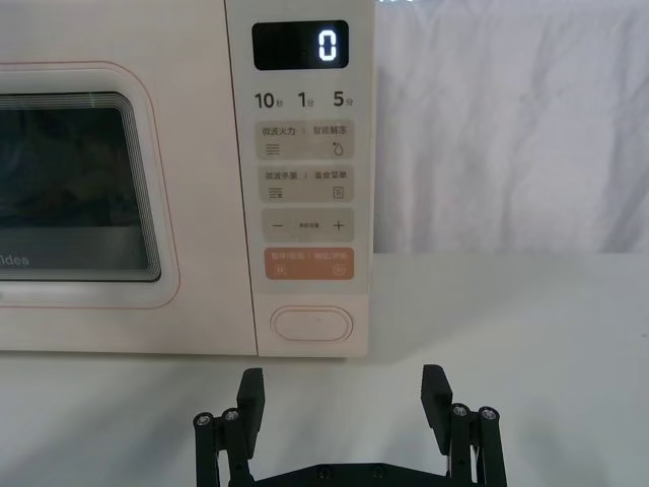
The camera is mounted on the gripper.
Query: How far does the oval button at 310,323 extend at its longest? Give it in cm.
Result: 5.7 centimeters
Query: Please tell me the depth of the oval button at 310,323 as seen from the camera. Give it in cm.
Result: 28.0 centimeters
